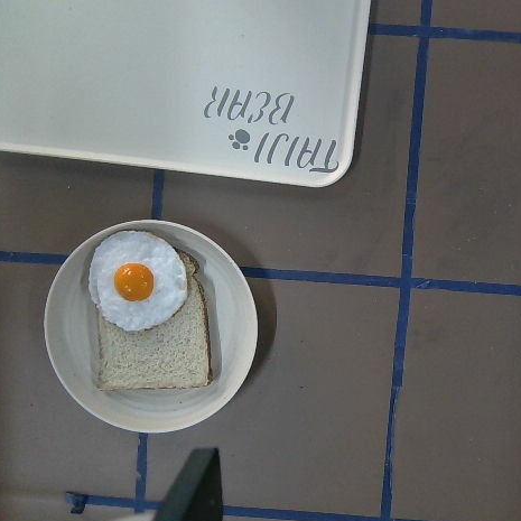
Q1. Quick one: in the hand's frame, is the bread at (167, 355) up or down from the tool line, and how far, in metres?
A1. Down 0.060 m.

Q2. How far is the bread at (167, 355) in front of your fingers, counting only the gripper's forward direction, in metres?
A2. Around 0.324 m.

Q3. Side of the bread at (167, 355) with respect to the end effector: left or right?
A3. Left.

